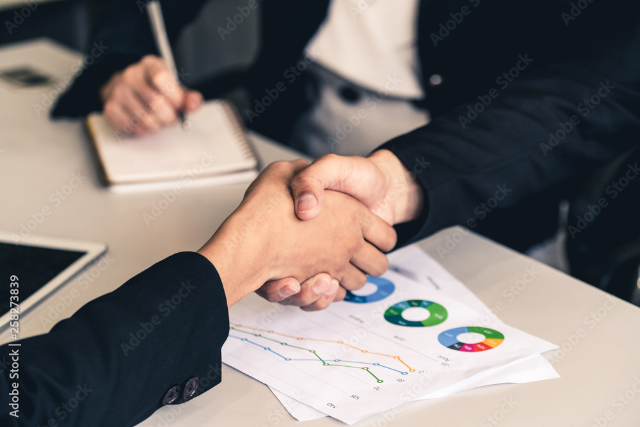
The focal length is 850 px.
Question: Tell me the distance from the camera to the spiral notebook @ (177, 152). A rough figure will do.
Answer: Approximately 897mm

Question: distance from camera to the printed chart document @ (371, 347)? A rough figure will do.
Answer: Approximately 660mm

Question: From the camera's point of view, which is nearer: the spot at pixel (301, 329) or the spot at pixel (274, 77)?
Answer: The spot at pixel (301, 329)

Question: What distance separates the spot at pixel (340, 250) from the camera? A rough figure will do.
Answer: Approximately 741mm

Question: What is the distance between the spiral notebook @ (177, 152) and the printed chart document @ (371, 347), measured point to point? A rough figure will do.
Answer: Approximately 346mm

